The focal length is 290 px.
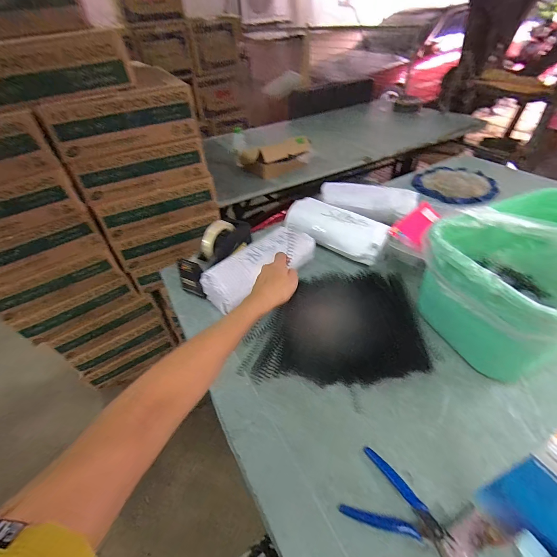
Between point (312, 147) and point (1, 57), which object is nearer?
point (1, 57)

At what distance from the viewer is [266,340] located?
21.40 inches

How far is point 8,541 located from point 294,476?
1.013ft

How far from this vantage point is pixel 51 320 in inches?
45.21

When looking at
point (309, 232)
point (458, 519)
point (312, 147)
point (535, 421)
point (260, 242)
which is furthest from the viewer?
point (312, 147)

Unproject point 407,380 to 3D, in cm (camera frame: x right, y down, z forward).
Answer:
(21.8, 17.1, 48.8)

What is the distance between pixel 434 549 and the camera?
0.33 meters

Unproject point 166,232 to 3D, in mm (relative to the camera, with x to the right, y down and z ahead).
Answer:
(-440, -181, 1131)

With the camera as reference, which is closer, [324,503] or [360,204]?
[324,503]

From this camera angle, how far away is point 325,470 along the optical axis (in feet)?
1.31

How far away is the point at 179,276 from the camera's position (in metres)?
0.68

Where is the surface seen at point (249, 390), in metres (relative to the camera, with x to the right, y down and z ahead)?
(-0.050, 0.191, 0.496)

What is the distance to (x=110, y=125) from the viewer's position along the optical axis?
872 millimetres

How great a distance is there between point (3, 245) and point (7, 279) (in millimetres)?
158

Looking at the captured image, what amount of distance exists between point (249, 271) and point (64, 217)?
790 millimetres

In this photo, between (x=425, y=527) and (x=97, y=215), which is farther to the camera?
(x=97, y=215)

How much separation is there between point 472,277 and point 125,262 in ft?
3.80

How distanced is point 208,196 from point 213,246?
1.675 ft

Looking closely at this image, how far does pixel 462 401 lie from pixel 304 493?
0.28 m

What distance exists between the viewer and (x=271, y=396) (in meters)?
0.48

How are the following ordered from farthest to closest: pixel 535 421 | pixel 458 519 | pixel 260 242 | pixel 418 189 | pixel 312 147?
1. pixel 312 147
2. pixel 418 189
3. pixel 260 242
4. pixel 535 421
5. pixel 458 519

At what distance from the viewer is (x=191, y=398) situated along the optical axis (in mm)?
348

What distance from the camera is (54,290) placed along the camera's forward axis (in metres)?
1.10
